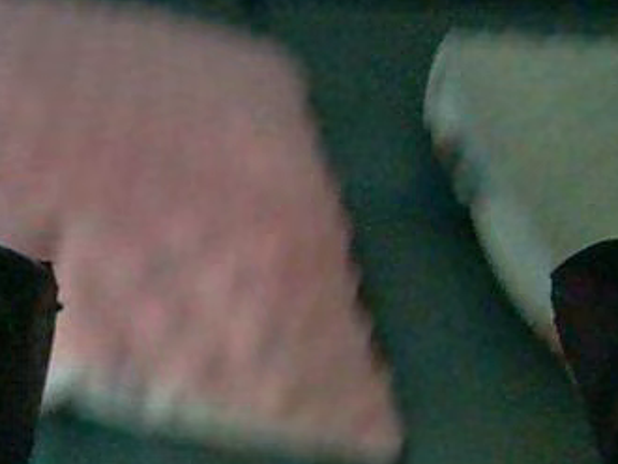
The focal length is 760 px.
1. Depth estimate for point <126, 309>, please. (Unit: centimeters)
22.5 centimeters
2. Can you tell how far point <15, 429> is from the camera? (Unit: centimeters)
8.3 centimeters
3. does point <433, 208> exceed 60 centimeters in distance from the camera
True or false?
false
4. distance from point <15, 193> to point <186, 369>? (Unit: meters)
0.083 meters
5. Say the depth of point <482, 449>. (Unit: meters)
0.275 meters
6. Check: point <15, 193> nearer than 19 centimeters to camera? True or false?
false
